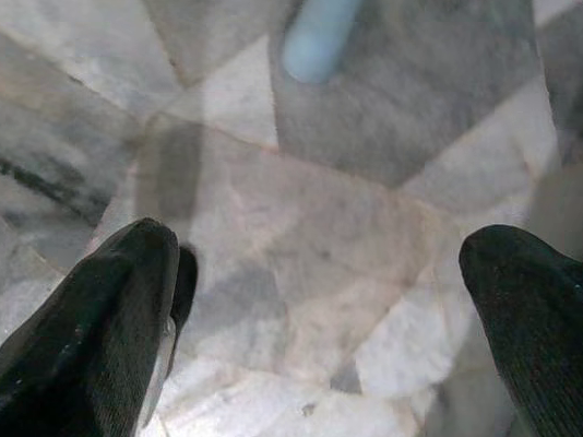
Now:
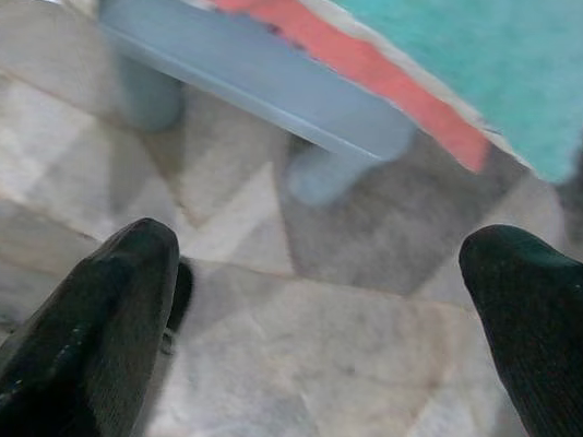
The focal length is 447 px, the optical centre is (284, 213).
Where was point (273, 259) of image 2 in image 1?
[259, 131]
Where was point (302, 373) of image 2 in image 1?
[276, 249]
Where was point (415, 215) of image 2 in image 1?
[406, 110]
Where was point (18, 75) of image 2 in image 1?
out of view
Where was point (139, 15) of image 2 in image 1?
out of view
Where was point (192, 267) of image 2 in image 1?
[177, 126]
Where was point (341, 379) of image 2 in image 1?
[314, 261]
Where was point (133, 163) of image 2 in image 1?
[130, 16]
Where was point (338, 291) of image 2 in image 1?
[321, 172]
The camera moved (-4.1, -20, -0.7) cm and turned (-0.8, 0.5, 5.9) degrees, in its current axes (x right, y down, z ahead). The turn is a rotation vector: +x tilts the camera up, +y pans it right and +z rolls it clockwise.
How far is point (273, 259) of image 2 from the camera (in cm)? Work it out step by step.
Same point in image 1: (259, 131)
Lens distortion: small
Corrected for the turn = (259, 131) rotated by (0.8, -0.5, -5.9) degrees = (246, 128)
Disparity in y = 128 − 259 = -131 px
Pixels from centre = 128 − 213 = -85 px
Depth = (focal length × move down − pixels from centre × move ahead) / disparity = (447 × (-20) − (-85) × (-0.7)) / (-131) = (-8940 − 59.5) / (-131) = -8999.5 / (-131) = 68.7 cm
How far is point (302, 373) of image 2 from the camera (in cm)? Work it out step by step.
Same point in image 1: (276, 249)
Lens distortion: small
Corrected for the turn = (276, 249) rotated by (0.8, -0.5, -5.9) degrees = (276, 244)
Disparity in y = 244 − 373 = -129 px
Pixels from centre = 244 − 213 = 31 px
Depth = (focal length × move down − pixels from centre × move ahead) / disparity = (447 × (-20) − 31 × (-0.7)) / (-129) = (-8940 − (-21.7)) / (-129) = -8918.3 / (-129) = 69.1 cm
